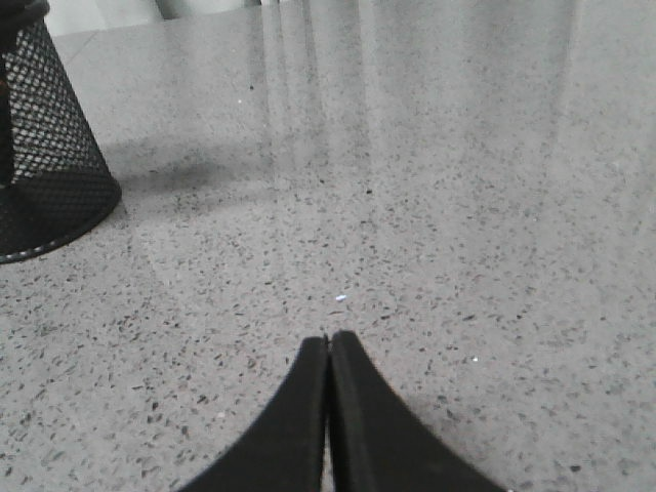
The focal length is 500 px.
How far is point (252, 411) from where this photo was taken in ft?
0.502

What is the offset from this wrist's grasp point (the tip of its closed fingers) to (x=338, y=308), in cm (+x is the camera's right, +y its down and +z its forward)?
(0.2, -0.5, 6.6)

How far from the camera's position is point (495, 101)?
30.4 cm

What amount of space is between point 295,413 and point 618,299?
0.450ft

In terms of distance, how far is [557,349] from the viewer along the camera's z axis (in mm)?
158

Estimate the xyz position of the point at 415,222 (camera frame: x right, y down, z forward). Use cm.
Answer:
(3.6, -0.5, 21.9)

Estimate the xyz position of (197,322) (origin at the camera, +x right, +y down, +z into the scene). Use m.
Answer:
(-0.050, 0.032, 0.186)

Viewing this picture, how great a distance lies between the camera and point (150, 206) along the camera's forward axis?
25.7cm

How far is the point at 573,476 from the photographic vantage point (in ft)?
0.417

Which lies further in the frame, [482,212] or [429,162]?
[429,162]

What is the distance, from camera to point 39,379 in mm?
173

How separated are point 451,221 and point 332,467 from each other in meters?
0.138

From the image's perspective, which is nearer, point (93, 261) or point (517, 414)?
point (517, 414)

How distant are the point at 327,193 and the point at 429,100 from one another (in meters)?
0.116

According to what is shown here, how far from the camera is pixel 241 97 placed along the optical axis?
14.24 inches

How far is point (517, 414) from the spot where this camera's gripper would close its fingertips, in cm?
6.0

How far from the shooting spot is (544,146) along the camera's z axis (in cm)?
25.7

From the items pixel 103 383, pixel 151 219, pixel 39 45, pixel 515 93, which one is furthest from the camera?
pixel 515 93

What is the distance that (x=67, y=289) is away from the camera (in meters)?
0.211

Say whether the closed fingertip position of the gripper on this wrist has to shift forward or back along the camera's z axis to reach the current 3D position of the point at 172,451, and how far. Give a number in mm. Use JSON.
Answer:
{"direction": "forward", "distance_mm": 29}

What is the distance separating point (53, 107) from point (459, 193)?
0.615ft

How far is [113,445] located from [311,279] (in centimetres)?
8.6

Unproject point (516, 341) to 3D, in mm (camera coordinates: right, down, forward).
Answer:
(59, 34, 162)

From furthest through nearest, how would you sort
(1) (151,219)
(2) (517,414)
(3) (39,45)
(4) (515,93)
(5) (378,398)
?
(4) (515,93) → (1) (151,219) → (3) (39,45) → (2) (517,414) → (5) (378,398)

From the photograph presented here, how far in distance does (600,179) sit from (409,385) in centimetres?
14.1

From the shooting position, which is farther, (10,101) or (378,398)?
(10,101)

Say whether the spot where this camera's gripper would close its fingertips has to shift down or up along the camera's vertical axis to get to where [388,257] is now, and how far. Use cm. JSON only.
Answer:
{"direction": "up", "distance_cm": 2.3}
